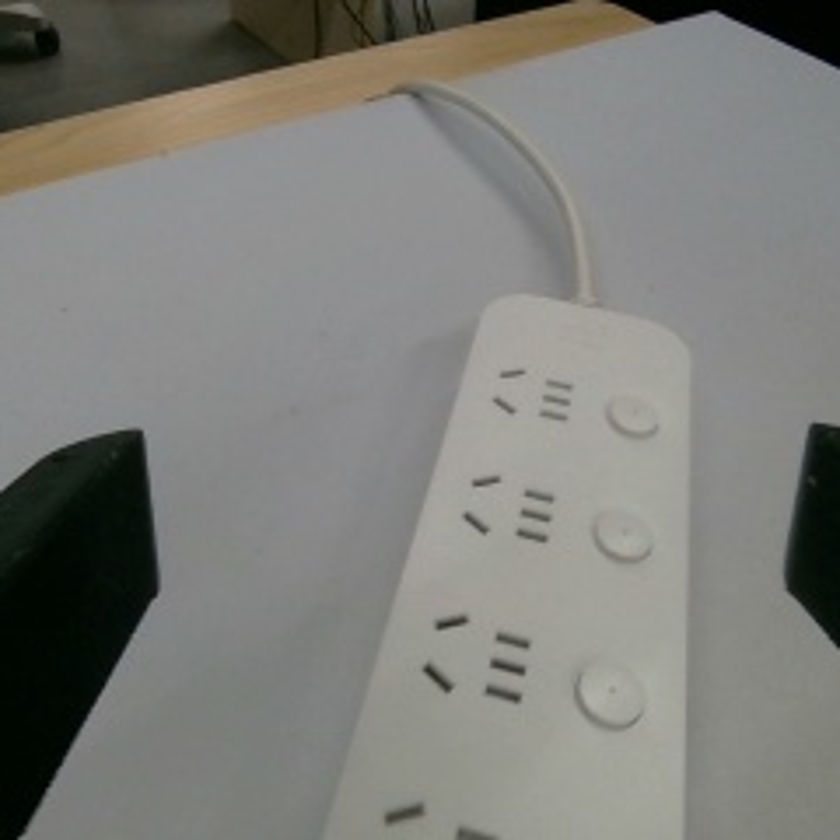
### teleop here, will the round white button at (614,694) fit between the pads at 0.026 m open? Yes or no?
Yes.

